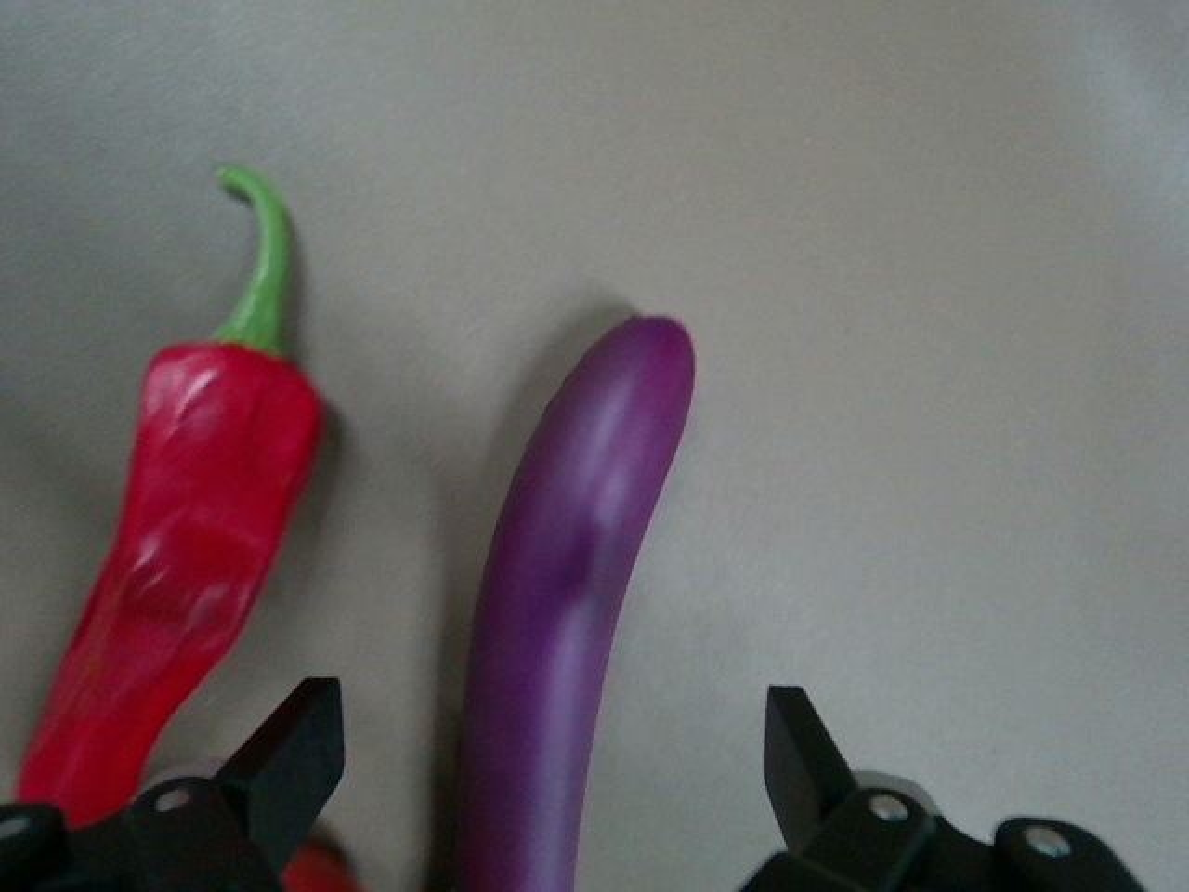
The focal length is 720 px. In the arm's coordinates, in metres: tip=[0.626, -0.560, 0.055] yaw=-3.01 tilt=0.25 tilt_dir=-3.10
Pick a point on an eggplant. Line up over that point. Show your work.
Eggplant: pixel (558, 612)
Where the gripper would land: (541, 692)
Error right in the picture ≈ 0.005 m
Error up in the picture ≈ 0.021 m
Picture right, in the arm's axes = (cos(yaw), sin(yaw)) = (cos(-3.01), sin(-3.01)) = (-0.991, -0.131)
Picture up, in the arm's axes = (-sin(yaw), cos(yaw)) = (0.131, -0.991)
Move = error right × picture right + error up × picture up = 0.005 × (-0.991, -0.131) + 0.021 × (0.131, -0.991) = (-0.002, -0.021) m
Goal = tip + move = (0.626, -0.560) + (-0.002, -0.021) = (0.624, -0.581) m
Length of the move = √((-0.002)² + (-0.021)²) = 0.021 m
Lined up to begin with (within 0.02 m)? 0.021 ≥ 0.02, so no
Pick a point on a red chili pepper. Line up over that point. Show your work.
Red chili pepper: pixel (184, 530)
Where the gripper would land: (541, 692)
Error right in the picture ≈ -0.080 m
Error up in the picture ≈ 0.047 m
Picture right, in the arm's axes = (cos(yaw), sin(yaw)) = (cos(-3.01), sin(-3.01)) = (-0.991, -0.131)
Picture up, in the arm's axes = (-sin(yaw), cos(yaw)) = (0.131, -0.991)
Move = error right × picture right + error up × picture up = -0.080 × (-0.991, -0.131) + 0.047 × (0.131, -0.991) = (0.085, -0.036) m
Goal = tip + move = (0.626, -0.560) + (0.085, -0.036) = (0.711, -0.596) m
Length of the move = √(0.085² + (-0.036)²) = 0.092 m
Lined up to begin with (within 0.02 m)? 0.092 ≥ 0.02, so no
